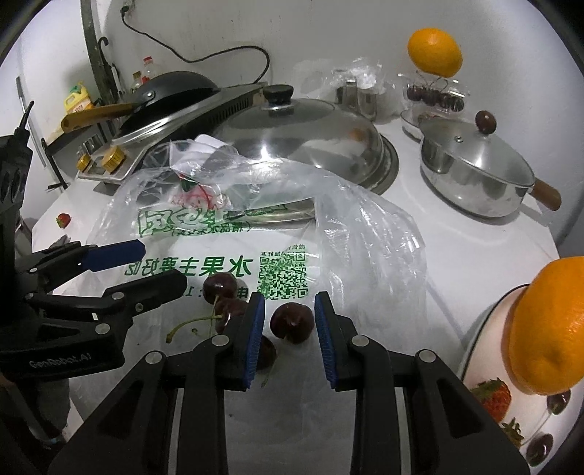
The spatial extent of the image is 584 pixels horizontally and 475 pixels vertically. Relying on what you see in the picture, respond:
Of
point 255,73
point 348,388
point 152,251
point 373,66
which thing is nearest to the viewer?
point 348,388

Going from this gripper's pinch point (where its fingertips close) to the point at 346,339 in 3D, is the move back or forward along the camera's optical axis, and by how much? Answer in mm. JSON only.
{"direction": "back", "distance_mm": 48}

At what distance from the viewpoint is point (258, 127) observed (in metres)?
0.253

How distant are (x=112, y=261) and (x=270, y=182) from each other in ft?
0.476

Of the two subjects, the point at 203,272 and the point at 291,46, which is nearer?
the point at 203,272

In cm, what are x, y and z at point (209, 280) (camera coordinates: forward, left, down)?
(15.6, 5.8, 3.0)

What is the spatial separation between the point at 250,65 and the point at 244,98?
0.626 feet

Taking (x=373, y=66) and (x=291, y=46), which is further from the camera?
(x=291, y=46)

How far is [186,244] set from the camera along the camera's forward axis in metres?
0.217

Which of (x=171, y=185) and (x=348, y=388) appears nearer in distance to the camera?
(x=348, y=388)

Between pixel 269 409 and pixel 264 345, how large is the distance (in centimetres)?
4.4

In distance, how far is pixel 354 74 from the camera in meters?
0.303

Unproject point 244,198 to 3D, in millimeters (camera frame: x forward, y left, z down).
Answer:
(193, 39, -35)

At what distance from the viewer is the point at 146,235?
22.0 cm

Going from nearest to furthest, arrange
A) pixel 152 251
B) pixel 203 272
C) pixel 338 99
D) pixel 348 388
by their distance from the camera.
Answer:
1. pixel 348 388
2. pixel 203 272
3. pixel 152 251
4. pixel 338 99

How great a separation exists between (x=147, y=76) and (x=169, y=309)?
2.588ft

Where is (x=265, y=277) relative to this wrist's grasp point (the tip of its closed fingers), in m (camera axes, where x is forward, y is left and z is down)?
(0.049, 0.020, -0.006)

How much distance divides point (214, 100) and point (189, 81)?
0.531 ft

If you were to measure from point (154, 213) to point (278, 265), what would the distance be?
6.14 inches

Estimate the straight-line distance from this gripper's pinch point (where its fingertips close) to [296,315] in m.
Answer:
0.010

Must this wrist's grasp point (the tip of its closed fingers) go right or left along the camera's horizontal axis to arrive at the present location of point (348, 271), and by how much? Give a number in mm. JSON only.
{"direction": "right", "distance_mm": 34}

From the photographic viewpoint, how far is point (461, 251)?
0.167 m

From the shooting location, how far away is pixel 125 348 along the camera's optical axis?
0.141m

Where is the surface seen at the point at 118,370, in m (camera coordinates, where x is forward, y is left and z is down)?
(0.125, 0.145, 0.111)

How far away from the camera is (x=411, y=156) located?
285mm

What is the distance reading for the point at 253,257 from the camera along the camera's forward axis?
0.195 meters

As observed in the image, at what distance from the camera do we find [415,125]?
308 millimetres
